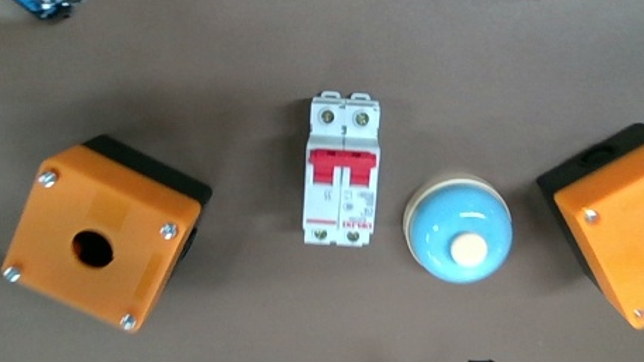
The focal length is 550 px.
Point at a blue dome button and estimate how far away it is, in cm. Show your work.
Location: (457, 230)
Endpoints: (410, 251), (508, 211)
Apparent size = √((508 − 410)² + (251 − 211)²) = 106 px
Actual size ≈ 6.0 cm
Depth = focal length × actual size / apparent size = 550 × 6.0 / 106 = 31.1 cm
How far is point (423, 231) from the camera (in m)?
0.309
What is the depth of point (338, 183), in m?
0.264
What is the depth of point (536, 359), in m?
0.368
